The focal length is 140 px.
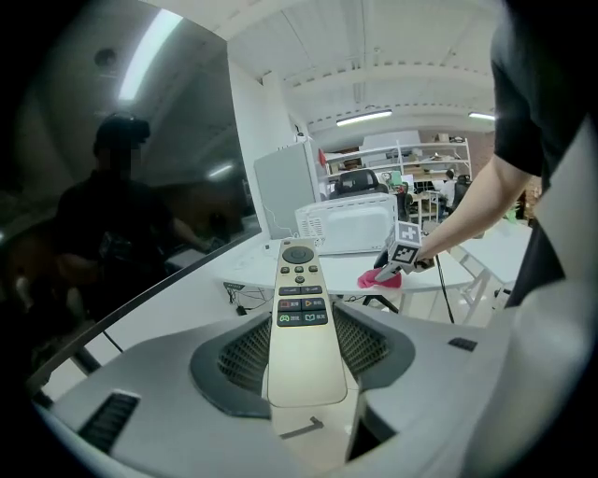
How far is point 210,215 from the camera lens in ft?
0.84

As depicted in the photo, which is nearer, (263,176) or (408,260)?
(408,260)

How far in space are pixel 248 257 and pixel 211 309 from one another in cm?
41.1

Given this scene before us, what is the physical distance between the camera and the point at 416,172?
101.03 inches

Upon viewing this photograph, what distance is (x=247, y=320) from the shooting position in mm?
84

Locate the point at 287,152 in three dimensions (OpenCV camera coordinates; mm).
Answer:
(-104, -687, 1034)

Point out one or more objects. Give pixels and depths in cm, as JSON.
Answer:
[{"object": "white tabletop", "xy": [248, 263], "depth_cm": 83.2}, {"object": "remote", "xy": [301, 317], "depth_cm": 10.0}, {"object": "pink cloth", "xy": [376, 278], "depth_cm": 39.0}]

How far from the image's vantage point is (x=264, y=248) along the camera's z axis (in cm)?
103.0

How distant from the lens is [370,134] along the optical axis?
2.82m

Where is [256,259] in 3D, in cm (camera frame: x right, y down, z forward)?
(-27.9, 13.8, 87.2)

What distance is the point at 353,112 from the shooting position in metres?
2.55

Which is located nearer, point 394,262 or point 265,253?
point 394,262

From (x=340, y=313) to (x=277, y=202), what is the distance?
1.21 meters

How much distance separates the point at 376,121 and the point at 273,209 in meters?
3.59

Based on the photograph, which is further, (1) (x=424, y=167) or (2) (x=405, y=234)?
(1) (x=424, y=167)

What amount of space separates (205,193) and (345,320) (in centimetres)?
31.1

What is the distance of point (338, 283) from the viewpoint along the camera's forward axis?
485 mm

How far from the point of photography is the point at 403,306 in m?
0.61
